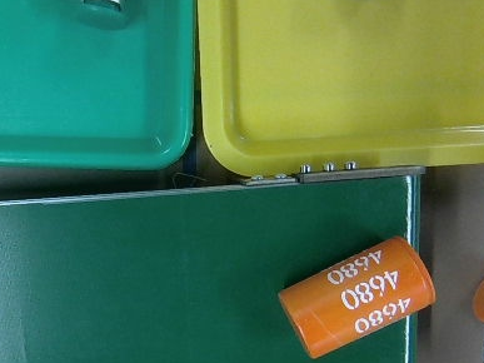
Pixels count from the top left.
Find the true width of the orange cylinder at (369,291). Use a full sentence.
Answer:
The orange cylinder at (369,291) is approximately 5 cm in width.
